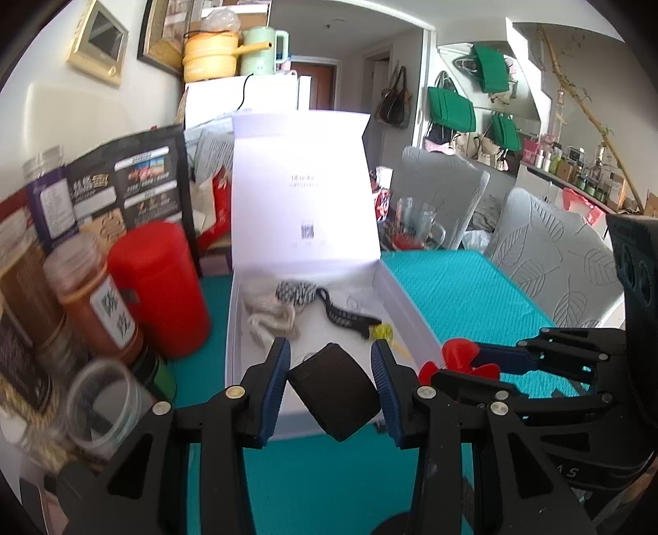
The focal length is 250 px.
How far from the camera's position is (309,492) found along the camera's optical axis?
6.51 inches

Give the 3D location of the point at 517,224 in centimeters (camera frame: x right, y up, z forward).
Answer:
(50.1, 14.3, 51.5)

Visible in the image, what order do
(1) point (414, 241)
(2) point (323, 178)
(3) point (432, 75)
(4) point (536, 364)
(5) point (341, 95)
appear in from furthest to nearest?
(5) point (341, 95)
(3) point (432, 75)
(1) point (414, 241)
(2) point (323, 178)
(4) point (536, 364)

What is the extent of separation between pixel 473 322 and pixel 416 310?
0.144 metres

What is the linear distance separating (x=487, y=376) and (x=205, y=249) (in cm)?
41.1

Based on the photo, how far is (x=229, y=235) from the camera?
14.66 inches

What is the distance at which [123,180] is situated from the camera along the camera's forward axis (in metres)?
0.231

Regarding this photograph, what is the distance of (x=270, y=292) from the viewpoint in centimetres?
37.0

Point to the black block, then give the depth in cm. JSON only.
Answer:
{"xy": [334, 396], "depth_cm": 9.3}

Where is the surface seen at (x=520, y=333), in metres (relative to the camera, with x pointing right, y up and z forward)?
(0.329, -0.094, 0.329)

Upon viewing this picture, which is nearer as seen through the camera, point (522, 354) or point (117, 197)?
point (522, 354)

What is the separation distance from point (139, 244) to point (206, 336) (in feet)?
0.483

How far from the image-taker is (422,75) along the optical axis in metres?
1.382

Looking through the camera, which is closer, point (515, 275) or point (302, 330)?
point (302, 330)

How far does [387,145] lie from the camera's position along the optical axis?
7.281 ft

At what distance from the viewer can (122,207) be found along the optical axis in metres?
0.240

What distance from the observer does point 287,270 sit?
35.9cm

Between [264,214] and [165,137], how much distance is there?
19.6cm
